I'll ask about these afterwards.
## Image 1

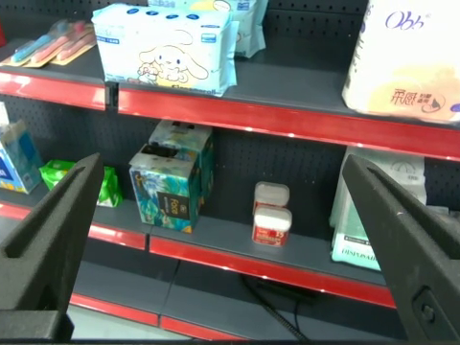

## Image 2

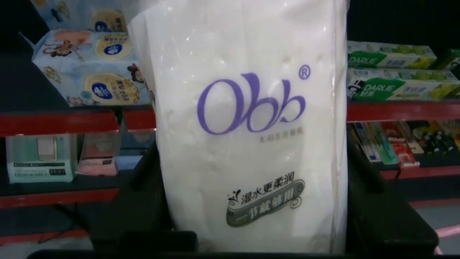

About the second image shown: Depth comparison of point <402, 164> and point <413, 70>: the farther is point <402, 164>.
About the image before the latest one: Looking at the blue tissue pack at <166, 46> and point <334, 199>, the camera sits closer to the blue tissue pack at <166, 46>.
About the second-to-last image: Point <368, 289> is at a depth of 0.707 m.
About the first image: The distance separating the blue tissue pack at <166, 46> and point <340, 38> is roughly 0.395 m.
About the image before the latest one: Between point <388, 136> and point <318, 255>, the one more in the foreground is point <388, 136>.
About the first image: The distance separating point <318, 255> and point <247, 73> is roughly 0.454 m.
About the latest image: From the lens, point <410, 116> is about 0.498 m away.
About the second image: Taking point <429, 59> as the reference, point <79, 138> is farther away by 0.287 m.
